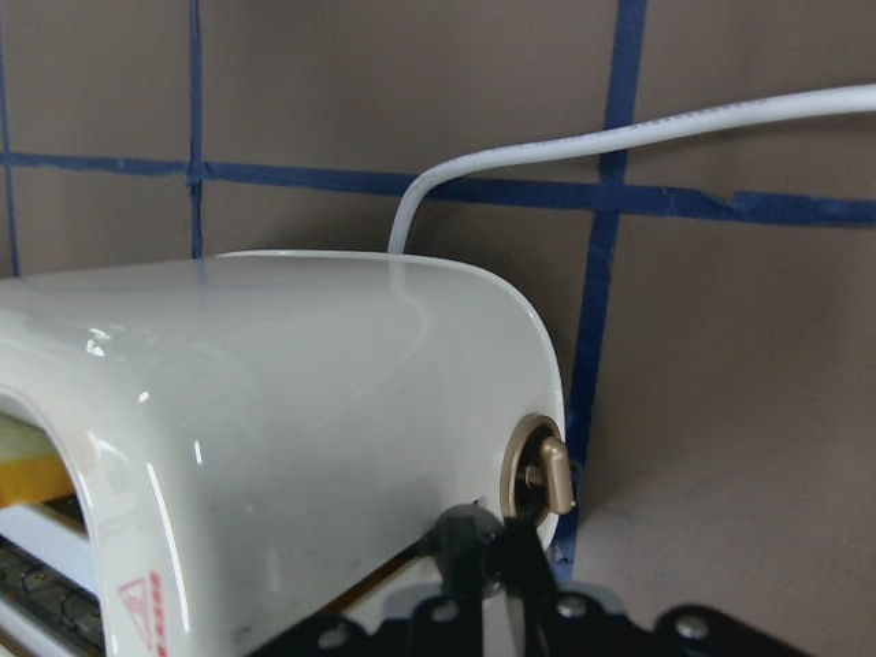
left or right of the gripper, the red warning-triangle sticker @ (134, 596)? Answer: left
